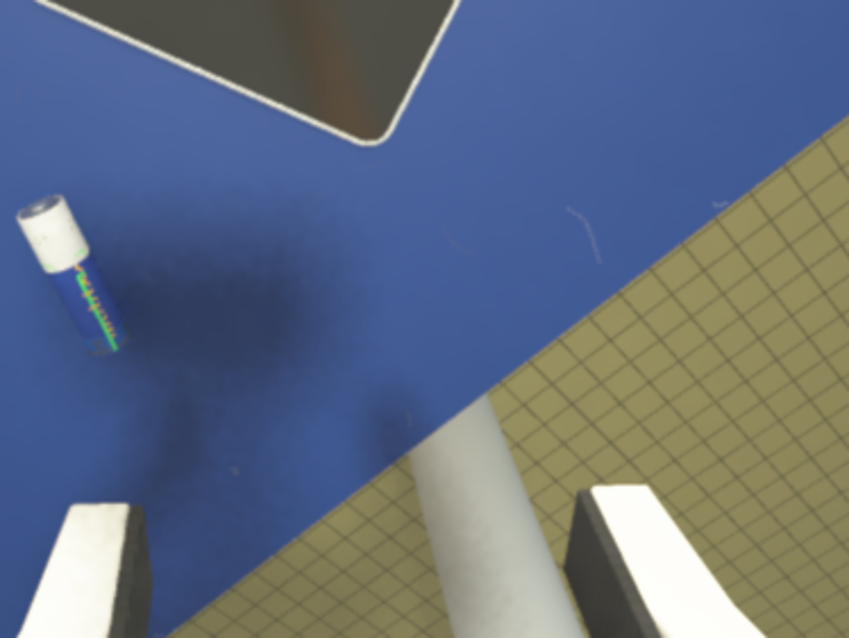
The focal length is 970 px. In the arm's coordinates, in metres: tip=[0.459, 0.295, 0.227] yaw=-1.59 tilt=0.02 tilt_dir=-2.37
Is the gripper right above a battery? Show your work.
Battery: at (76, 275)
Going straight down, the gripper lands at: (273, 9)
Gap right in the image ≈ -0.087 m
Gap up in the image ≈ -0.103 m
Image right, in the arm's axes = (cos(yaw), sin(yaw)) = (cos(-1.59), sin(-1.59)) = (-0.019, -1.000)
Image up, in the arm's axes = (-sin(yaw), cos(yaw)) = (1.000, -0.019)
Move = gap right × image right + gap up × image up = -0.087 × (-0.019, -1.000) + (-0.103) × (1.000, -0.019) = (-0.101, 0.089) m
Target = tip + move = (0.459, 0.295) + (-0.101, 0.089) = (0.358, 0.384) m
Length of the move = √((-0.101)² + 0.089²) = 0.135 m
Lined up (within 0.02 m)? 0.135 ≥ 0.02, so no
